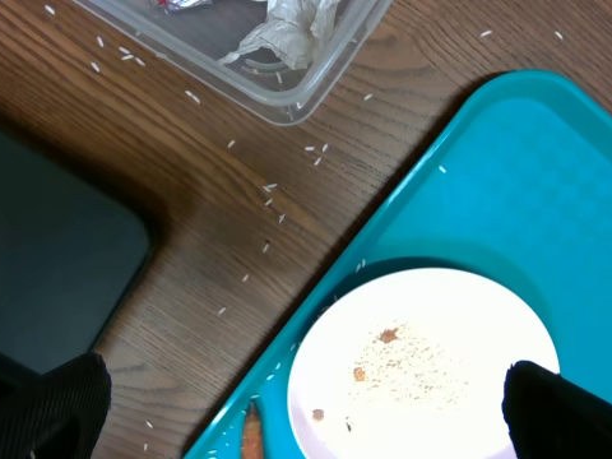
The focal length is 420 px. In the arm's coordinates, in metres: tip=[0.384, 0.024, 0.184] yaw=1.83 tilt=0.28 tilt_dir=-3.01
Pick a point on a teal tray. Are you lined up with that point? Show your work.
Teal tray: at (550, 211)
Going straight down, the gripper lands at: (297, 229)
Error right in the image ≈ 0.170 m
Error up in the image ≈ 0.014 m
Image right, in the arm's axes = (cos(yaw), sin(yaw)) = (cos(1.83), sin(1.83)) = (-0.256, 0.967)
Image up, in the arm's axes = (-sin(yaw), cos(yaw)) = (-0.967, -0.256)
Move = error right · image right + error up · image up = 0.170 · (-0.256, 0.967) + 0.014 · (-0.967, -0.256) = (-0.057, 0.161) m
Target = tip + move = (0.384, 0.024) + (-0.057, 0.161) = (0.327, 0.185) m
Length of the move = √((-0.057)² + 0.161²) = 0.171 m
Lined up (within 0.02 m)? 0.171 ≥ 0.02, so no
